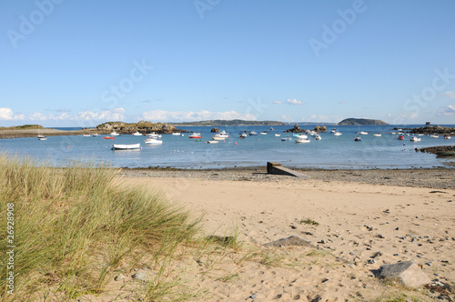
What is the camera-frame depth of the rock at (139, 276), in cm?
422.3
